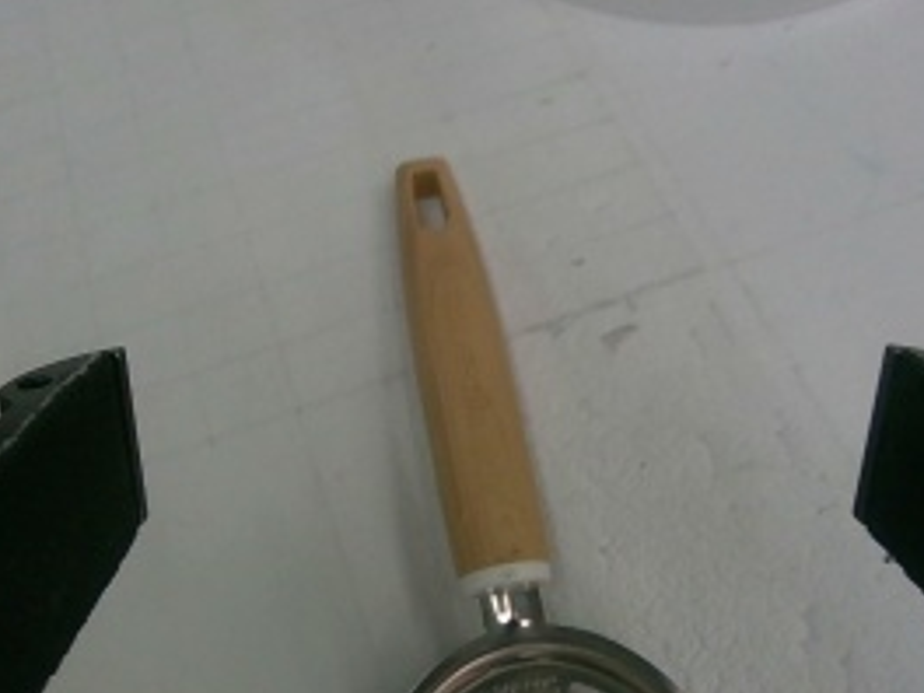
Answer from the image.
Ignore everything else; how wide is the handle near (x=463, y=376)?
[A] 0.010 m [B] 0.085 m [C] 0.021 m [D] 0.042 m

C

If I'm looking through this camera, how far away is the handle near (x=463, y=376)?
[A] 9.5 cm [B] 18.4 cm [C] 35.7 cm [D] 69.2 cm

B

